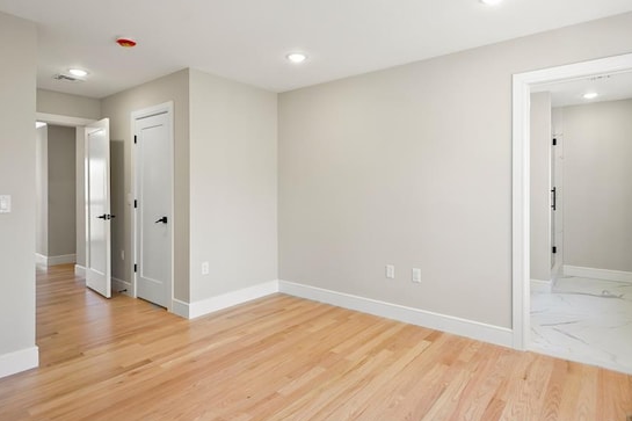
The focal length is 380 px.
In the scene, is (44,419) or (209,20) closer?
(44,419)

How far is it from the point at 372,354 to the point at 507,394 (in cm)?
96

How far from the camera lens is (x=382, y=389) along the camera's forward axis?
7.94 ft

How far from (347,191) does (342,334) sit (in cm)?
149

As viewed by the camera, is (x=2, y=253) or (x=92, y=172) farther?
(x=92, y=172)

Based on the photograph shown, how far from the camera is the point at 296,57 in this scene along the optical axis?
3.38m

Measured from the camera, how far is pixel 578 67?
2617mm

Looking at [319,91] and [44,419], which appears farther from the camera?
[319,91]

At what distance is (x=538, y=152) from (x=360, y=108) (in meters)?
2.32

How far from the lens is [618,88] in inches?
173

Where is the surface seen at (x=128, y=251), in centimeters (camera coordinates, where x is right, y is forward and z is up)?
(-230, 472, -49)

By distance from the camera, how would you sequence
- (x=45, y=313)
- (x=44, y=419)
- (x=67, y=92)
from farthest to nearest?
(x=67, y=92), (x=45, y=313), (x=44, y=419)

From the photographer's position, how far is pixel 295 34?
2895 millimetres

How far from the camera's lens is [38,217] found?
22.6ft

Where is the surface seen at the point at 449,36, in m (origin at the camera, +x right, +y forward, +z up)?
(1.05, 2.87, 1.36)

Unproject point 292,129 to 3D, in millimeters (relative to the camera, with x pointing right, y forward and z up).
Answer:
(-278, 4550, 991)

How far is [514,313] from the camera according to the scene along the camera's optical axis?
296 centimetres

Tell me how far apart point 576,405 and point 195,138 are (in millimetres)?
3686

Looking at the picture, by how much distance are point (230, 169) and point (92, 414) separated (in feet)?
8.36

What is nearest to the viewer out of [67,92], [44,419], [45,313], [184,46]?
[44,419]

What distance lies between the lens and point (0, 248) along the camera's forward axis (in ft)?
8.66

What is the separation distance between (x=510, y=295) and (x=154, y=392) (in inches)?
105

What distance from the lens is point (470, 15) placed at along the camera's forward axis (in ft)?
8.28
